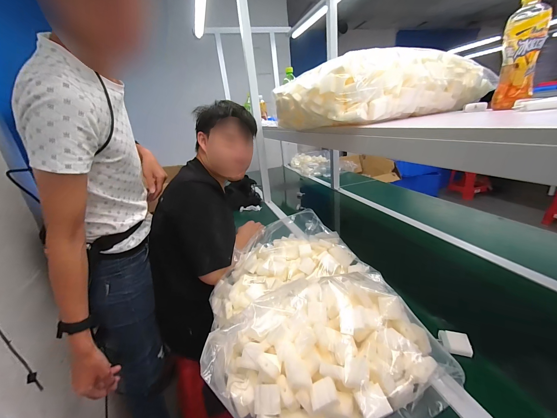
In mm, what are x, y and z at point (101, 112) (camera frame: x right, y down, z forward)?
(-359, -195, 494)

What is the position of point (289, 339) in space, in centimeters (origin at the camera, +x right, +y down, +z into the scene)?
(2.0, 24.3, 45.3)

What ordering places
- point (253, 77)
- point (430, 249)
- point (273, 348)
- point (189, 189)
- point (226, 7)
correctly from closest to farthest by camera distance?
point (273, 348)
point (189, 189)
point (253, 77)
point (430, 249)
point (226, 7)

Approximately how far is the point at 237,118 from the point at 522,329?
3.873ft

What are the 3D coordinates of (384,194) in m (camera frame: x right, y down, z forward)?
(0.677, -0.094, 1.562)

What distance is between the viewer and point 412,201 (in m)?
1.40

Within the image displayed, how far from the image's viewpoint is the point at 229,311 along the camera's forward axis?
1.930 feet

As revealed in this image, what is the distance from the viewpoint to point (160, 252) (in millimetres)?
750

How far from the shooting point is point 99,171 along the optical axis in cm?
57.0

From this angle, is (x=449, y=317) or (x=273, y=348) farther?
(x=449, y=317)

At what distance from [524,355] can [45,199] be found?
1.43 meters

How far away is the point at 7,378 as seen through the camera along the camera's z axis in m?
0.53

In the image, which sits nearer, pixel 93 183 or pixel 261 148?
pixel 93 183

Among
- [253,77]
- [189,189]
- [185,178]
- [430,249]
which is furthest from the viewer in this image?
[430,249]

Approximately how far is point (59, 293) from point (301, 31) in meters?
2.07

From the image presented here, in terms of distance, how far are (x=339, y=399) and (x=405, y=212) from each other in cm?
128.9

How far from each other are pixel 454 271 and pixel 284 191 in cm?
144.4

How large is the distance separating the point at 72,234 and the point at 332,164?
1232 millimetres

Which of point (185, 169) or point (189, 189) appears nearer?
point (189, 189)

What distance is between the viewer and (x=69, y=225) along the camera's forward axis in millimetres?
497

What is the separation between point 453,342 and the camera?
47.3 cm

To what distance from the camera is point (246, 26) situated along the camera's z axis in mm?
1104

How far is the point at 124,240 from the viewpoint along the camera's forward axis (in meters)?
0.68
